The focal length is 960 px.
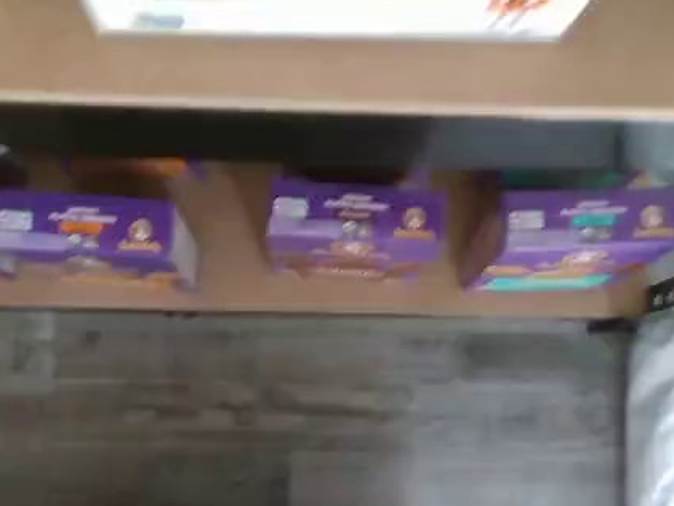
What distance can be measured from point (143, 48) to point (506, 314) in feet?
2.33

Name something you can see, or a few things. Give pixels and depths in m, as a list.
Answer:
- shelf board (261, 64): 0.299 m

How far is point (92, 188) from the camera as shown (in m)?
0.95

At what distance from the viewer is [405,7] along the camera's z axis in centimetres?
27.6

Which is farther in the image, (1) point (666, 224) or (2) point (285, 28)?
(1) point (666, 224)

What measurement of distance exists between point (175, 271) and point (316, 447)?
0.934 feet

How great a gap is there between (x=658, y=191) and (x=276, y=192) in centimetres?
29.6

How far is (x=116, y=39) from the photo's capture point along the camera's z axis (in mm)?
298

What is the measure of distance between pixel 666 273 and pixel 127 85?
785 mm

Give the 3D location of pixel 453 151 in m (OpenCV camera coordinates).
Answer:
(0.041, -0.036, 0.345)

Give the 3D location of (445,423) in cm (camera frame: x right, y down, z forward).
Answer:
(11.4, 17.8, 100.4)

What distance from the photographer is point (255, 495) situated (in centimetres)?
98.6

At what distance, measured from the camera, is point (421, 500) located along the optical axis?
99.0cm

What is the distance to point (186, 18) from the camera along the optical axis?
285mm

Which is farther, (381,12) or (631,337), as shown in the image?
(631,337)

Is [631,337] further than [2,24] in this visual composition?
Yes

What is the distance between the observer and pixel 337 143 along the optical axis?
13.35 inches

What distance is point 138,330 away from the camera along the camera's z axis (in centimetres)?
100.9
